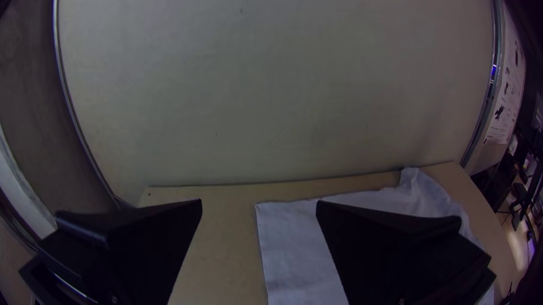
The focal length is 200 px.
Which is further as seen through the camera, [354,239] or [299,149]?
[299,149]

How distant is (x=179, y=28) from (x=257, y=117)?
9.55 inches

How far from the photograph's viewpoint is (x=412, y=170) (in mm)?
516

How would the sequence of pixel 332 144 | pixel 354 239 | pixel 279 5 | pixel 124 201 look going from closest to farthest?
1. pixel 354 239
2. pixel 279 5
3. pixel 332 144
4. pixel 124 201

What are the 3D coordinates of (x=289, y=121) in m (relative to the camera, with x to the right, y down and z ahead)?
(0.066, -0.072, 0.415)

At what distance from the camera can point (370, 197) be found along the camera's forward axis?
0.442 m

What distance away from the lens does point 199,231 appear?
14.60 inches

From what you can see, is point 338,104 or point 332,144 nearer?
point 338,104

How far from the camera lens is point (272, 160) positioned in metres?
0.473

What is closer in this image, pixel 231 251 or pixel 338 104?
pixel 231 251

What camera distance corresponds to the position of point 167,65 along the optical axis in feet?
1.036

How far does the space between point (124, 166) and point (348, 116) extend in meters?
0.587

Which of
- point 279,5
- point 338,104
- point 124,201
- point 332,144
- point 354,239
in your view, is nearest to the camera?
point 354,239

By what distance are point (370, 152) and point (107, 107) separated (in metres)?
0.681

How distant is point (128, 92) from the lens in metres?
0.332

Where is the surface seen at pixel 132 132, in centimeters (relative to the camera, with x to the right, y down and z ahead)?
(-29.9, -5.3, 38.9)

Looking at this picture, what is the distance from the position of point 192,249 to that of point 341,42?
50.3cm

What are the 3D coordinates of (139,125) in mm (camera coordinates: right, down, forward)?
(-271, -68, 382)

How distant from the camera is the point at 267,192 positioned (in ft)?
1.535

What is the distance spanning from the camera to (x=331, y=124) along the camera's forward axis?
16.74 inches

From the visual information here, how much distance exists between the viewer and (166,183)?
1.612 feet

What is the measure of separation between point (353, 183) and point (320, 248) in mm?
227

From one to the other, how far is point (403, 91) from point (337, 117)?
204mm
